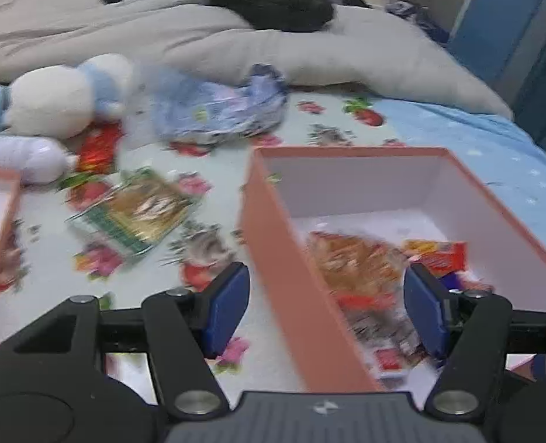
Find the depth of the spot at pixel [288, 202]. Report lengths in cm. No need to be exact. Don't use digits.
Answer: Fifty-eight centimetres
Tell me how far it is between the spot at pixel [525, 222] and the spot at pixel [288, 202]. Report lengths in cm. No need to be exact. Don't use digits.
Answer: Forty-seven centimetres
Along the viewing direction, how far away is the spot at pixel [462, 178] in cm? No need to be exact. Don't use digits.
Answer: Fifty-eight centimetres
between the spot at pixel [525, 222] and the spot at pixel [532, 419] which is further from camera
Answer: The spot at pixel [525, 222]
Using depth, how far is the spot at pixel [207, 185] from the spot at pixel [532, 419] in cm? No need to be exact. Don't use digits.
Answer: Fifty-eight centimetres
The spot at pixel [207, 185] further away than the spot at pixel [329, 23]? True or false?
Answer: False
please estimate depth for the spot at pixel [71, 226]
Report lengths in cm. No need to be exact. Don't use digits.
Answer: Fifty centimetres
